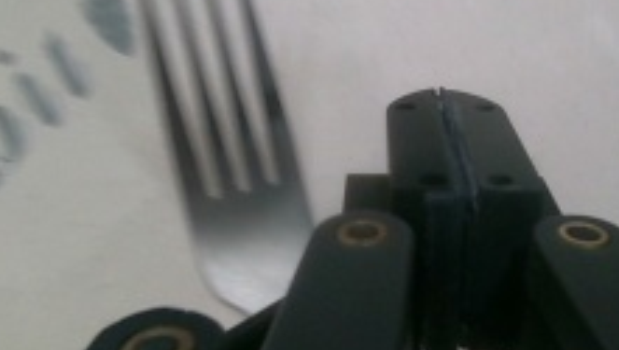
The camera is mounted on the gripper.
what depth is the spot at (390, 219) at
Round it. I'd estimate 0.08 m.
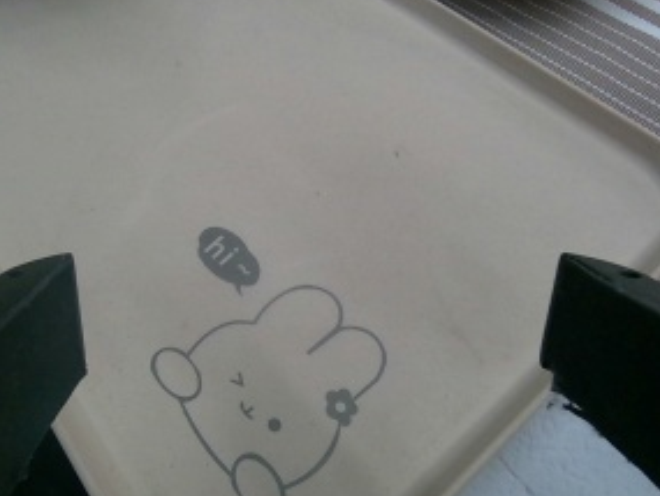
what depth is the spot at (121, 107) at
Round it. I'd estimate 0.24 m.
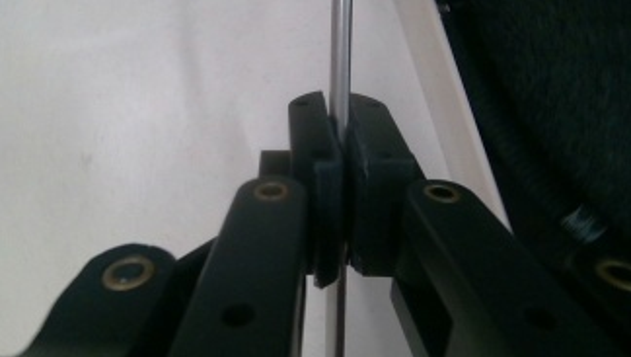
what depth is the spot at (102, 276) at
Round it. I'd estimate 0.06 m.
